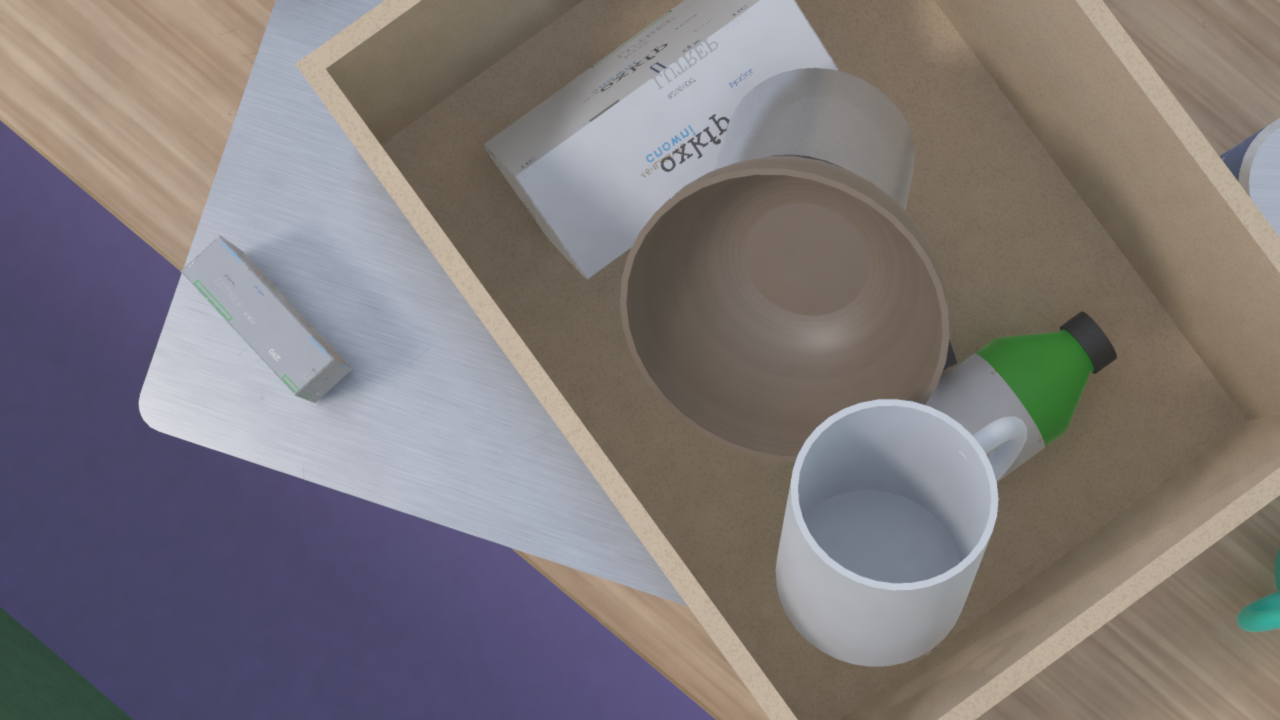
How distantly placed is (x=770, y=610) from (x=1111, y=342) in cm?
22.6

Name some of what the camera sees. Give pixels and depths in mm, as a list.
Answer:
- box [646, 121]: 1168 mm

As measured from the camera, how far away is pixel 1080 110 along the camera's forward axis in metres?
1.161

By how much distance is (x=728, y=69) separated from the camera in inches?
46.09

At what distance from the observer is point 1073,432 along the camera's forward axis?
125.9cm

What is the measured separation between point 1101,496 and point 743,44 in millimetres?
305

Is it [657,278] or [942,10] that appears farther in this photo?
[942,10]

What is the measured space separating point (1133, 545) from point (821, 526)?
0.145 metres

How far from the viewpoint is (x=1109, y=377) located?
49.66 inches

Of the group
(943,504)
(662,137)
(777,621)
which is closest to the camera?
(943,504)

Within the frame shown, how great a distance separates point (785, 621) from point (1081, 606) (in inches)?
9.08

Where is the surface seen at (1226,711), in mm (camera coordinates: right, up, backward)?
(303, -182, -1255)

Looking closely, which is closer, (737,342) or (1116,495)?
(737,342)

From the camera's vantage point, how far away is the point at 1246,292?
1.111 meters

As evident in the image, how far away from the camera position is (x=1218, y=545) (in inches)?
49.64

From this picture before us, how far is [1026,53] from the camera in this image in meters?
1.181

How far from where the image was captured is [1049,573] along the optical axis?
1.226 meters

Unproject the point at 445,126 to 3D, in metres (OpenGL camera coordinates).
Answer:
(-0.102, 0.122, -1.270)
